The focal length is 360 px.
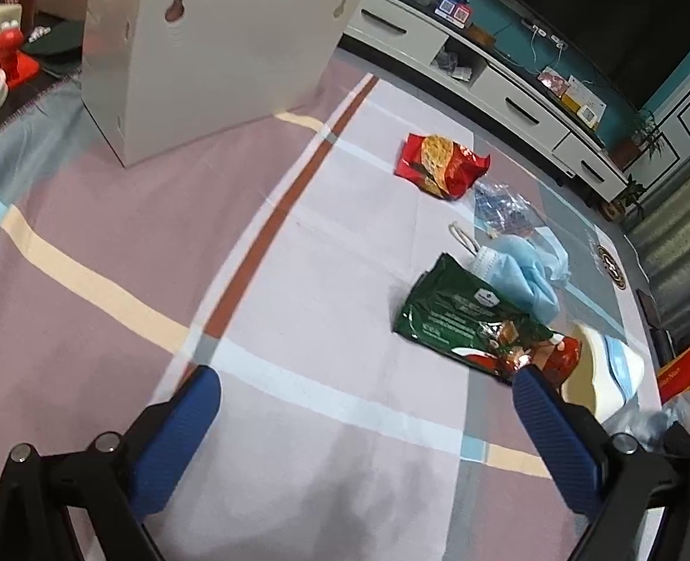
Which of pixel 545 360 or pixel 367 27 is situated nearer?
pixel 545 360

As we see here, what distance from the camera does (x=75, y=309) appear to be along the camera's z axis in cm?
13.4

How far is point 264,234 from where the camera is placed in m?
0.20

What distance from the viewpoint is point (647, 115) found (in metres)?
1.49

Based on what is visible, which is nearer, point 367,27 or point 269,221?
point 269,221

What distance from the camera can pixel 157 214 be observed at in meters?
0.18

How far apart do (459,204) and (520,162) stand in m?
1.68

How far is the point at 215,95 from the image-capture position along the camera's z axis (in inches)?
7.86

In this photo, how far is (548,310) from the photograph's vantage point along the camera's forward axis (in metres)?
0.20

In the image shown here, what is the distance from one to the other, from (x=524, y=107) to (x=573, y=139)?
0.37m

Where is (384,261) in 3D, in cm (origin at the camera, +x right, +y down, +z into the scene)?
(2.6, -1.3, 23.5)

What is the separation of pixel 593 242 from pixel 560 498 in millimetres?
414

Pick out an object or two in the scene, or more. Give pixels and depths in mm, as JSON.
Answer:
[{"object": "white box", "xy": [216, 62], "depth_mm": 175}, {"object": "bench", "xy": [105, 219], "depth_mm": 163}]

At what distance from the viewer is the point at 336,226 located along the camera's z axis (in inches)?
9.19

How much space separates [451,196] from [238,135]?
0.19 metres

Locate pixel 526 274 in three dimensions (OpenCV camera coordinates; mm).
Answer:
(117, -4, 211)

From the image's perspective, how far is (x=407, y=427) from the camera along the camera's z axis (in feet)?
0.58

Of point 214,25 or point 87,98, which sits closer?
point 214,25
